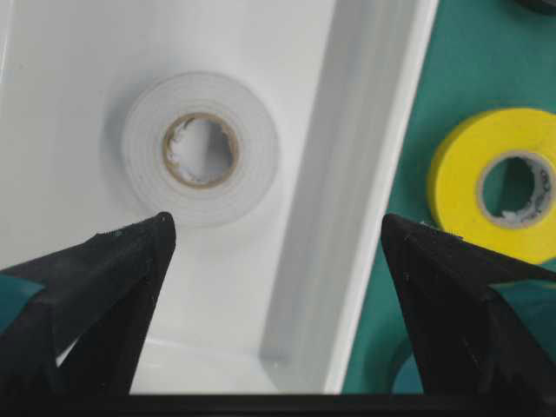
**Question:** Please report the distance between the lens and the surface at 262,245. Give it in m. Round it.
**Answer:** 0.29 m

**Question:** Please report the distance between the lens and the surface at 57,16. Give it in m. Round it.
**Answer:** 0.27 m

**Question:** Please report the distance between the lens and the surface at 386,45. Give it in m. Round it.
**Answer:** 0.25 m

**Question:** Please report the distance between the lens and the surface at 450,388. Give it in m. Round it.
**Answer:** 0.12 m

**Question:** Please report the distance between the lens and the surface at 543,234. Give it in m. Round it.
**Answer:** 0.26 m

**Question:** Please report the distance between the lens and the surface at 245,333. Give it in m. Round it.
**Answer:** 0.29 m

